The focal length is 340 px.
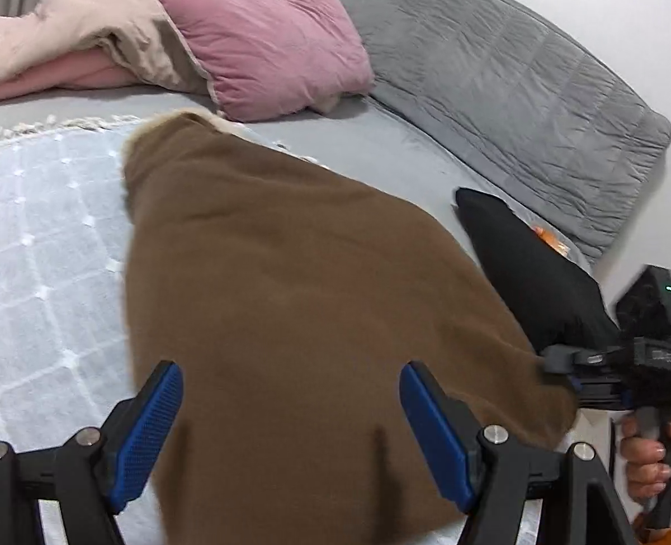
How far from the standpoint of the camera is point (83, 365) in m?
0.165

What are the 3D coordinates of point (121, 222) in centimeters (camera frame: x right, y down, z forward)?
(-18.3, -4.6, 25.4)

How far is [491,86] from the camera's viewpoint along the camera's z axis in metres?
0.881

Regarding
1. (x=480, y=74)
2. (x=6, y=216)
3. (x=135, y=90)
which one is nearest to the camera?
(x=6, y=216)

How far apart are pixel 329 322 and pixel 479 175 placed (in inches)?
39.78

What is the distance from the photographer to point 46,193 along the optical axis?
23.6 cm

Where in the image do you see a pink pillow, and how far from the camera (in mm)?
[270,49], 563 mm

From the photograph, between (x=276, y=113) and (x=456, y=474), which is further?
(x=276, y=113)

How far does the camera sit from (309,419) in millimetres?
129

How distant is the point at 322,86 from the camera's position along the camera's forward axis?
67.8cm

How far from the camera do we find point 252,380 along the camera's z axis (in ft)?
0.436

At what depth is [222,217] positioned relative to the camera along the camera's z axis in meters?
0.182

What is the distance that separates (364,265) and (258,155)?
0.099 meters

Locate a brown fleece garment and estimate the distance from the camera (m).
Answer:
[292, 273], 0.175 m

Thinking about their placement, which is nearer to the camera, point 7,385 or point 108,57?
point 7,385

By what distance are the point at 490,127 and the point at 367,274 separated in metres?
0.979

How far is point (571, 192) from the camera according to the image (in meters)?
0.811

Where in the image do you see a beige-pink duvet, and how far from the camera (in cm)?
(80,43), 35.8 cm

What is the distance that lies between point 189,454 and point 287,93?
654mm

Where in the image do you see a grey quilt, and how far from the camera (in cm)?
(499,71), 85.0 cm

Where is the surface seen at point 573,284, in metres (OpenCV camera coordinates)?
(0.354, 0.013, 0.419)
